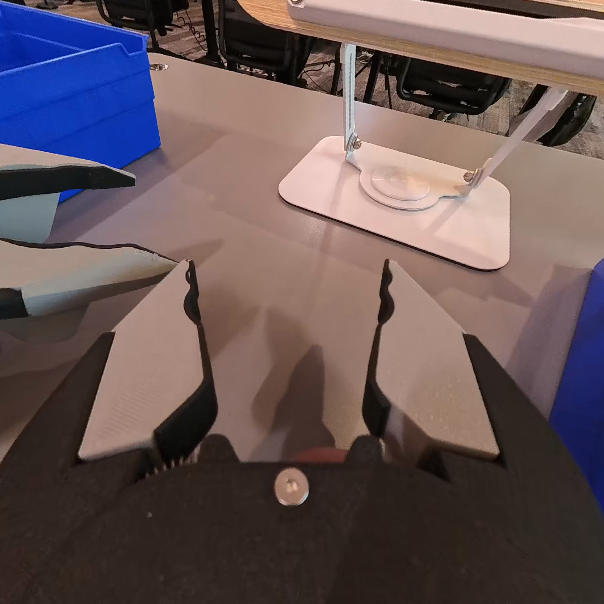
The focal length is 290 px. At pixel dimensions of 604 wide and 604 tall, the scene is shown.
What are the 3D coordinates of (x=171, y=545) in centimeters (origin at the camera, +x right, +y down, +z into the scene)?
(-2.0, 3.6, 4.4)

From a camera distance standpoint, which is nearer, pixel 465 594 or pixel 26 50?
pixel 465 594

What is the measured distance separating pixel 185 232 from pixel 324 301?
13.9cm

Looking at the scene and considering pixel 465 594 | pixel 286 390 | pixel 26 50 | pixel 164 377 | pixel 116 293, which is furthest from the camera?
pixel 26 50

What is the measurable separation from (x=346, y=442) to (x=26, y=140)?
1.015 feet

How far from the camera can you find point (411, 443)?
67 millimetres

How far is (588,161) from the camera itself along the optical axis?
0.398 meters

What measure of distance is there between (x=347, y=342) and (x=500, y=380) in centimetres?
12.8

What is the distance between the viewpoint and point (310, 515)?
0.159 feet

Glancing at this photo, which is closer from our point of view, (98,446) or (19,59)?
(98,446)

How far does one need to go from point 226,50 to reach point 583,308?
2.317m

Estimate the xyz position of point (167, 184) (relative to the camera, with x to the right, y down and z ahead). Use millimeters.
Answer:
(-140, -122, 289)

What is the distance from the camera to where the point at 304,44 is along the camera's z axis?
1.648 meters

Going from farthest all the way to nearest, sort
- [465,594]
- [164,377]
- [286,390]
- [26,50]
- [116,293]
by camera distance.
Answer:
[26,50] > [286,390] > [116,293] > [164,377] > [465,594]

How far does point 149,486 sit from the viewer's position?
0.050 m

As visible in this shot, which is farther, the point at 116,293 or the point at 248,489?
the point at 116,293

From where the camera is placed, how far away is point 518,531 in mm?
52

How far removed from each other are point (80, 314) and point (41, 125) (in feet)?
0.613

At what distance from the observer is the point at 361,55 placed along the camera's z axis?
2.600 metres

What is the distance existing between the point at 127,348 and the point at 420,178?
33.0cm

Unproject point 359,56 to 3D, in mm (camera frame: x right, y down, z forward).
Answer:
(508, -2224, 2533)

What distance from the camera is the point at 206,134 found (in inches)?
14.12

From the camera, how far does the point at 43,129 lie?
0.211 metres
